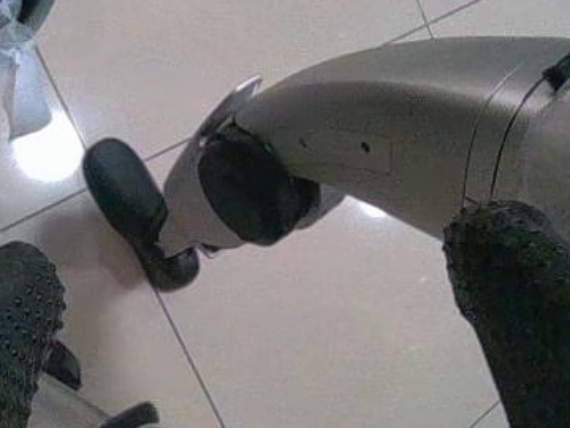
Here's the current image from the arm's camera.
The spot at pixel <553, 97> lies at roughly 21 centimeters from the camera.
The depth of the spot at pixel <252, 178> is 37 centimeters.
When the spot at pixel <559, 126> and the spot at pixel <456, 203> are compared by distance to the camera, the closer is the spot at pixel <559, 126>.
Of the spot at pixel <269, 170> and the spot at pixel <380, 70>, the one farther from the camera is the spot at pixel <269, 170>.
